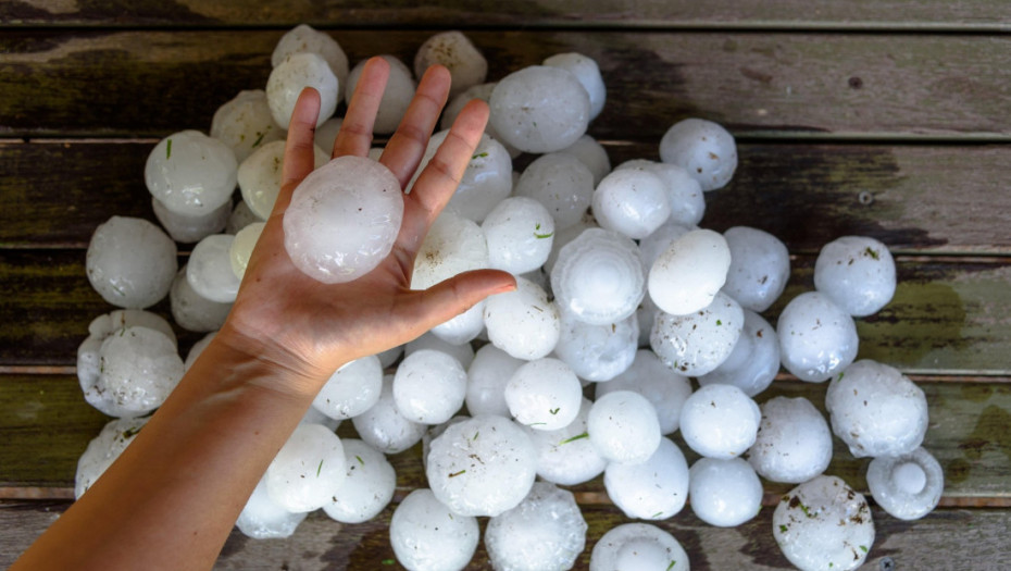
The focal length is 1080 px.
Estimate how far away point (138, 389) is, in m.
0.652
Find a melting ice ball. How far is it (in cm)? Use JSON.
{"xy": [344, 219], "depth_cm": 52.6}
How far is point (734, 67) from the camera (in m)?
0.742
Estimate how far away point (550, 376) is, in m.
0.623
